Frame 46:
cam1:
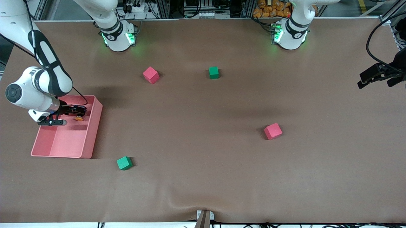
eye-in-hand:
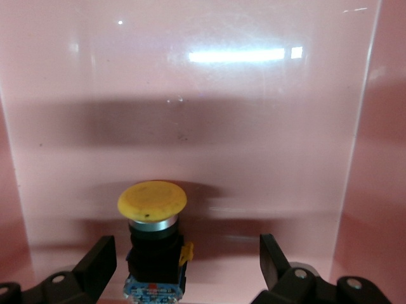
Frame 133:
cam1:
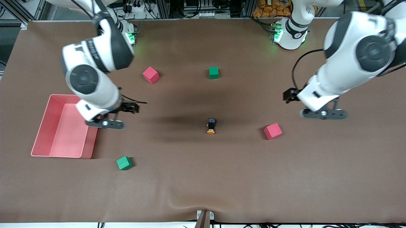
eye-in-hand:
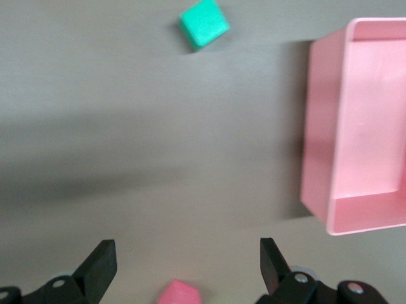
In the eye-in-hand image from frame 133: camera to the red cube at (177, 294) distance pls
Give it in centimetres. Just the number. 46
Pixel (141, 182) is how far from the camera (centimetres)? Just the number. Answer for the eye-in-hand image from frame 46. 16
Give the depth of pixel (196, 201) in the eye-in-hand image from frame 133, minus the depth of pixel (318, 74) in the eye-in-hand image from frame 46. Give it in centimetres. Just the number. 31
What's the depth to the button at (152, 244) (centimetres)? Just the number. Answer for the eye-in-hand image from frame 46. 14
